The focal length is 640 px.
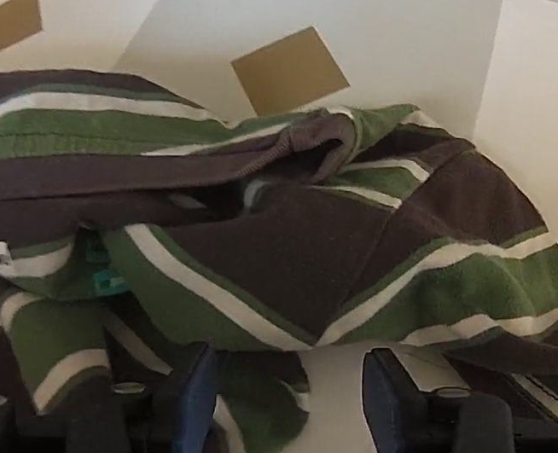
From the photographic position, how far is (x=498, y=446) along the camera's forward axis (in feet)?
0.257

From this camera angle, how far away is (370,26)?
0.938 ft

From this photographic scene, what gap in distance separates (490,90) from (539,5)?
0.072 meters

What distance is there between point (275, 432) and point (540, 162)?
15.0 cm

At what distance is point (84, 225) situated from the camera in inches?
7.30

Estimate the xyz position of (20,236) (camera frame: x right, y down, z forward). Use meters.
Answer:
(-0.080, 0.003, 0.184)

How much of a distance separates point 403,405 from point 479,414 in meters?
0.015

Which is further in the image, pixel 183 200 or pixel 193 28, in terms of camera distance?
pixel 193 28

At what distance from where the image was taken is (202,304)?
0.575ft

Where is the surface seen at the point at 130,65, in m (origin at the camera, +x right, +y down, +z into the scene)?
(-0.070, -0.076, 0.288)

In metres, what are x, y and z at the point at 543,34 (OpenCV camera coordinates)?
(0.128, -0.093, 0.280)

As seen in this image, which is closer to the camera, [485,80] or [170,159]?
[170,159]

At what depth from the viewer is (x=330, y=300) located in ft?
0.576

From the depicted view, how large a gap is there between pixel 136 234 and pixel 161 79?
123mm

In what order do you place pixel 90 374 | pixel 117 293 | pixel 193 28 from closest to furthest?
pixel 90 374, pixel 117 293, pixel 193 28

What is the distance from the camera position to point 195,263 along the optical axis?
177 millimetres

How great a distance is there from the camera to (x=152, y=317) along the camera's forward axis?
178 millimetres

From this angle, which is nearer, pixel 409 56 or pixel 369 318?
pixel 369 318

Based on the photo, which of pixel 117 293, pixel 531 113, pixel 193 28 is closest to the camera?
pixel 117 293

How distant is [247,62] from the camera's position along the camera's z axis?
281 mm

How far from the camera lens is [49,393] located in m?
0.167

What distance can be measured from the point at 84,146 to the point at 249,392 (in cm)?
9.1

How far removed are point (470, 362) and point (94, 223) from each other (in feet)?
0.393
